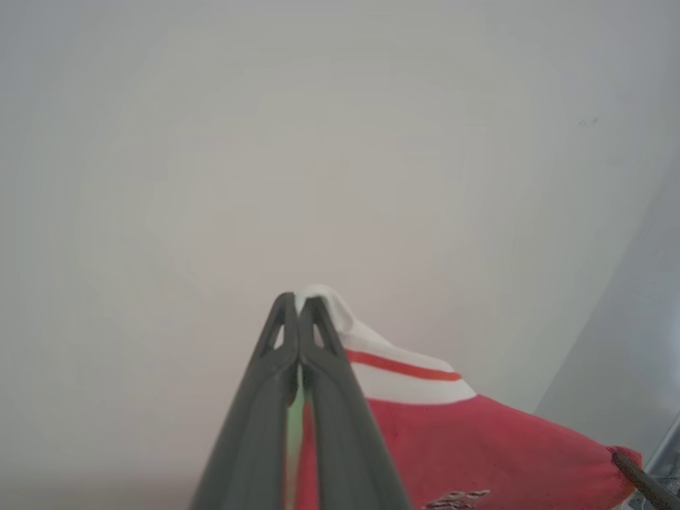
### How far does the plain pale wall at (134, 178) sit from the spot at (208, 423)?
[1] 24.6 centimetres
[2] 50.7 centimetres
[1]

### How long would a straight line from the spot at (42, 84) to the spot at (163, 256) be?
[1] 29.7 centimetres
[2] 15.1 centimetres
[2]

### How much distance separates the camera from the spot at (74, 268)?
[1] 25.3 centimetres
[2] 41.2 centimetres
[1]

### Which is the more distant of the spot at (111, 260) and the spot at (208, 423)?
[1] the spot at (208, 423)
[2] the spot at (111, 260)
[1]

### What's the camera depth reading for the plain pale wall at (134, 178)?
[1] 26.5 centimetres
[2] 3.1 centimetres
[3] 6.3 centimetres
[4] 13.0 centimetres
[1]

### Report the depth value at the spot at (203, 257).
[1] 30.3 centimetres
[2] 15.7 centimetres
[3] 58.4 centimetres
[1]

